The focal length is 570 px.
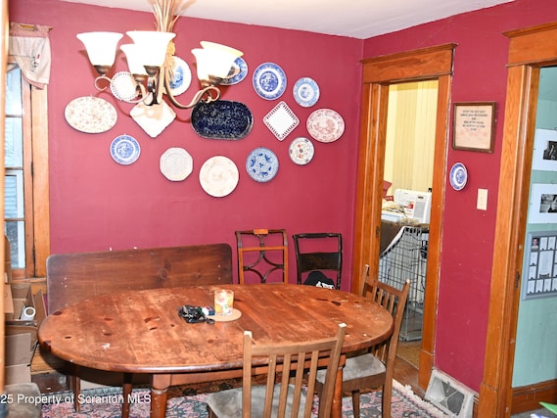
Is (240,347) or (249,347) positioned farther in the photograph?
(240,347)

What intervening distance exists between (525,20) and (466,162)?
0.86 m

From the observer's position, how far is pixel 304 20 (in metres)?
3.90

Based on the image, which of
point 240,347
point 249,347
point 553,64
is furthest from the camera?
point 553,64

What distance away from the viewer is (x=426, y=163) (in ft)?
19.6

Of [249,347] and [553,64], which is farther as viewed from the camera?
[553,64]

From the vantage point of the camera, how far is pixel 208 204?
4.16 meters

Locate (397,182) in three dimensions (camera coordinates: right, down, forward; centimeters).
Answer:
(136, -30, 644)

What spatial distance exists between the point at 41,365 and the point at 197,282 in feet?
3.56

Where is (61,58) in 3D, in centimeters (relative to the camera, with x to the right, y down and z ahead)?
(-139, -97, 366)

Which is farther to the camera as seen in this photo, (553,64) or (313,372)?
(553,64)

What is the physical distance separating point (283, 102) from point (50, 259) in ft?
6.50

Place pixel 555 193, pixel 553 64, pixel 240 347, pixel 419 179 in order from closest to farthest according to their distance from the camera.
pixel 240 347 → pixel 553 64 → pixel 555 193 → pixel 419 179

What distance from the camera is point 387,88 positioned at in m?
4.39

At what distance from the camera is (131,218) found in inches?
156

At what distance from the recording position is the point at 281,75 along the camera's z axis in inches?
167

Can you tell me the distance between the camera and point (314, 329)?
2530 millimetres

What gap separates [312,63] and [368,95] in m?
0.50

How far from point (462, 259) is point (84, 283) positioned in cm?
233

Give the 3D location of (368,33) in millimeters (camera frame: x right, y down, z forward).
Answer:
(677, -1317, 4248)

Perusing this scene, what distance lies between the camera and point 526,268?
3357 mm

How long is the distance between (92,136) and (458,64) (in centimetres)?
241

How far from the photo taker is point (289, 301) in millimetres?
2951
